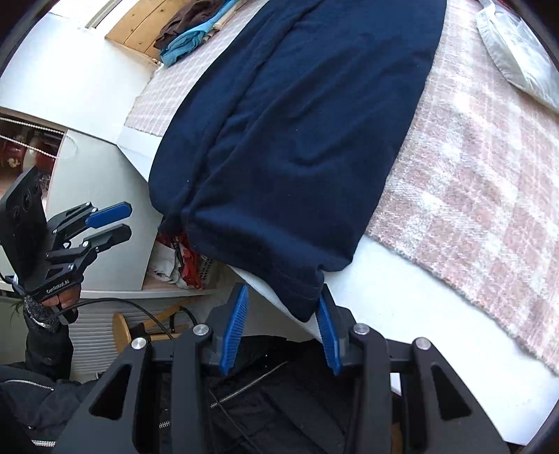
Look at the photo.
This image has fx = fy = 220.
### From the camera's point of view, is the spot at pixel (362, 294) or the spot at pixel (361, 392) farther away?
The spot at pixel (362, 294)

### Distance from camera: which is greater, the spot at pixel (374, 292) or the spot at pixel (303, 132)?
The spot at pixel (303, 132)

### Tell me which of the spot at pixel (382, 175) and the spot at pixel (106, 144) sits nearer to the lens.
The spot at pixel (382, 175)

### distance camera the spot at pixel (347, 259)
13.9 centimeters

